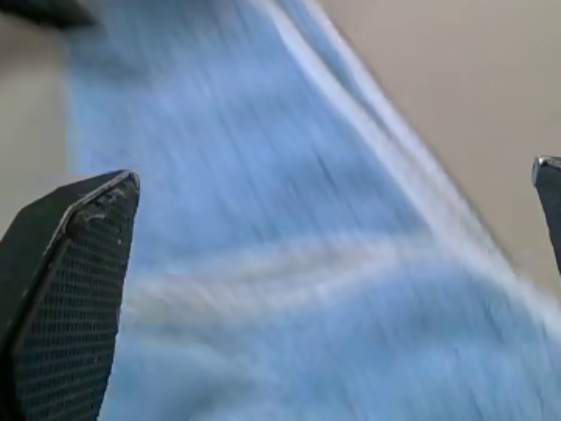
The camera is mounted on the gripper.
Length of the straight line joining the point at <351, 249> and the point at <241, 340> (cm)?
Approximately 4.3 centimeters.
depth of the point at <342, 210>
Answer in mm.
201 millimeters from the camera.
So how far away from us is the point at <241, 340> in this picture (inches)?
Its depth is about 7.1 inches.
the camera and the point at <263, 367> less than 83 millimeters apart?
No.
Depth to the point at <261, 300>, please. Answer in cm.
It's roughly 18.7 centimeters from the lens.
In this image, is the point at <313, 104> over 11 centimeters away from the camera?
Yes.
